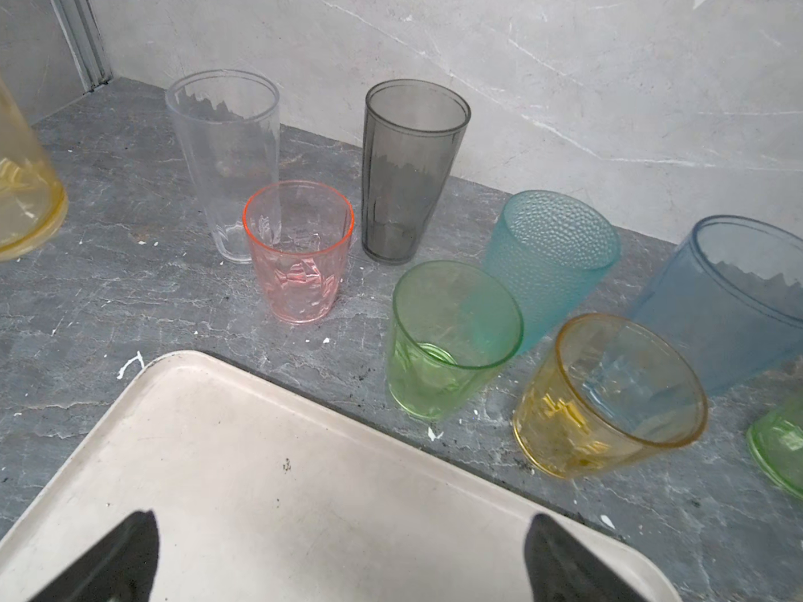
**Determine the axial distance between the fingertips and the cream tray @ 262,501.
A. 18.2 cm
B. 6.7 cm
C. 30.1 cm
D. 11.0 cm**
D. 11.0 cm

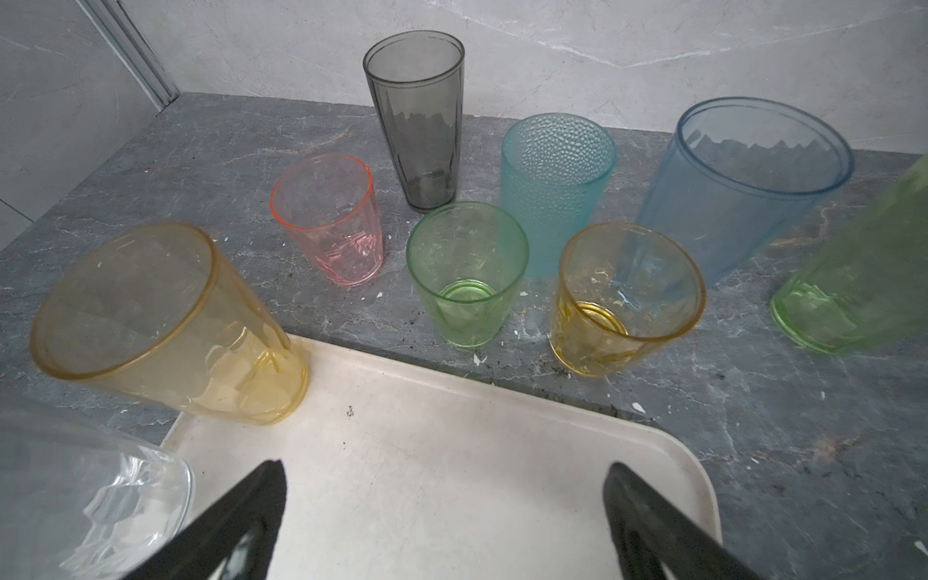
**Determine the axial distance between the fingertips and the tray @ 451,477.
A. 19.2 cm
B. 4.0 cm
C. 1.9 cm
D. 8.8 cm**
D. 8.8 cm

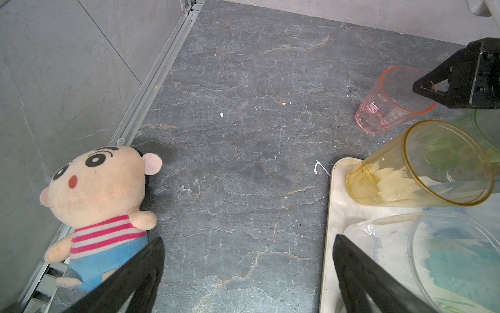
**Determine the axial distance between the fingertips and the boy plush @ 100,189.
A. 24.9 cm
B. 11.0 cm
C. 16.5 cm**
B. 11.0 cm

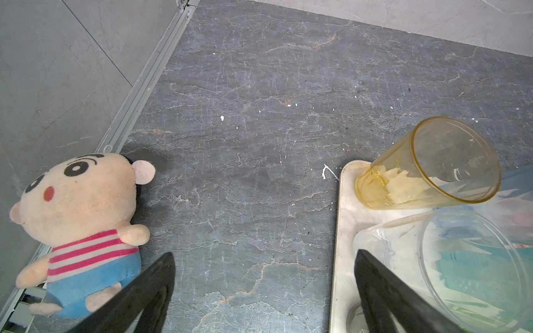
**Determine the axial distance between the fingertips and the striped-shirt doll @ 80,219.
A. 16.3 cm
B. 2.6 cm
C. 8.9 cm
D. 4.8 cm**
C. 8.9 cm

